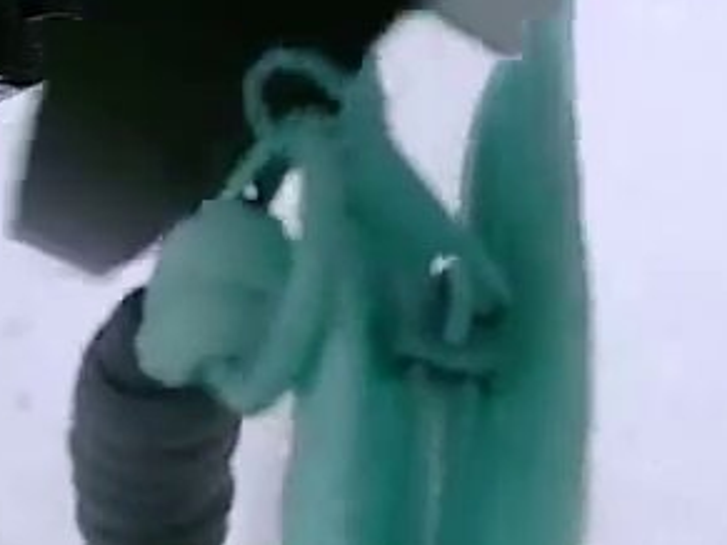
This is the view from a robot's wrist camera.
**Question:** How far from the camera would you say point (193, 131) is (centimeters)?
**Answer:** 10.5 centimeters

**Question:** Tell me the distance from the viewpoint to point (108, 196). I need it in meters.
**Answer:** 0.120 meters

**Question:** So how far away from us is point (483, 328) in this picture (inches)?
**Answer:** 4.5 inches

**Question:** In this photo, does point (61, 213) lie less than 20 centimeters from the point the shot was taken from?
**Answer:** Yes

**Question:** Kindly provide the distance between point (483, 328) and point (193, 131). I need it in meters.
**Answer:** 0.034 meters

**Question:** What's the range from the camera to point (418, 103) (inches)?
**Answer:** 22.2 inches

